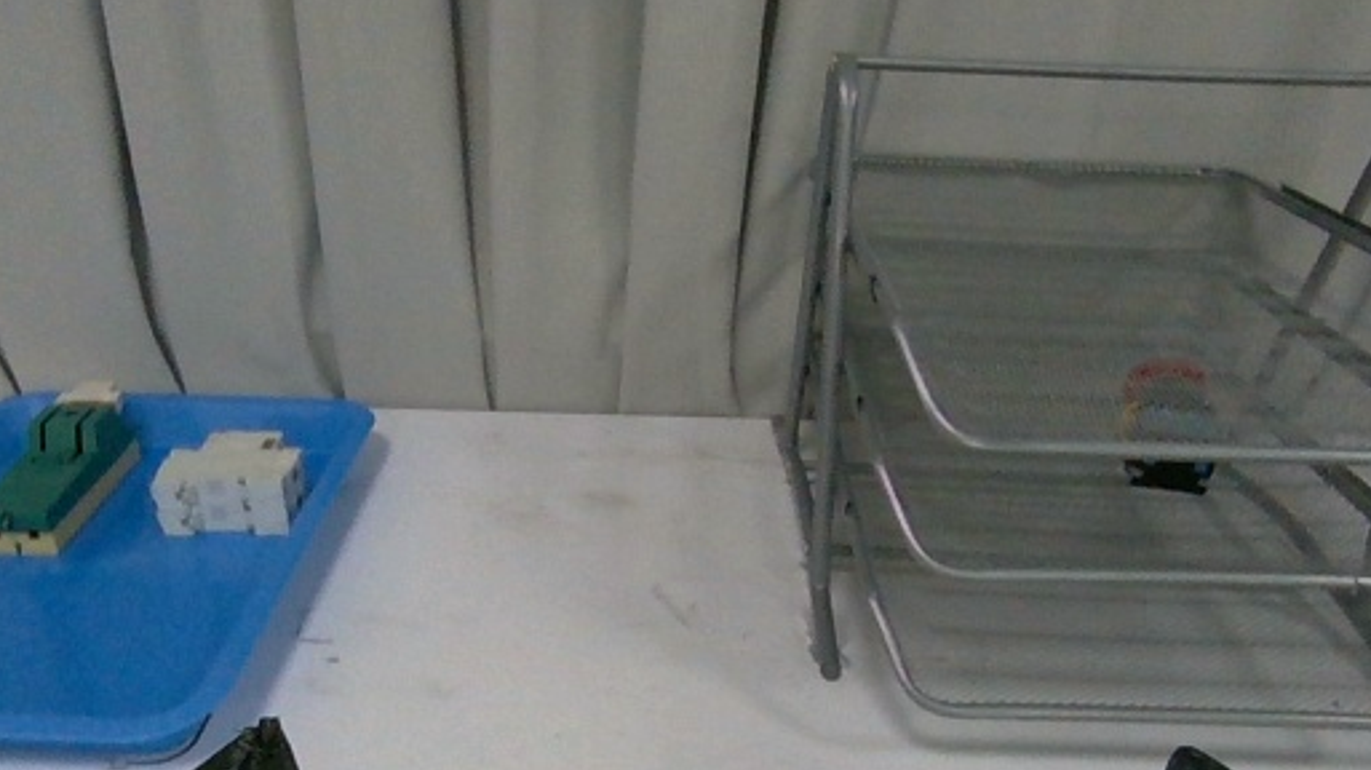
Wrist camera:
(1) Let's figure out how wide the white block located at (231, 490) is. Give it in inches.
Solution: 3.3 in
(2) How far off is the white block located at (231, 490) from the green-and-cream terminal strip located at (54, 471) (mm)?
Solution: 115 mm
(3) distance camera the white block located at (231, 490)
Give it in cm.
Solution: 60.5 cm
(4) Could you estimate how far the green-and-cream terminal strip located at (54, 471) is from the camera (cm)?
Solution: 62.6 cm
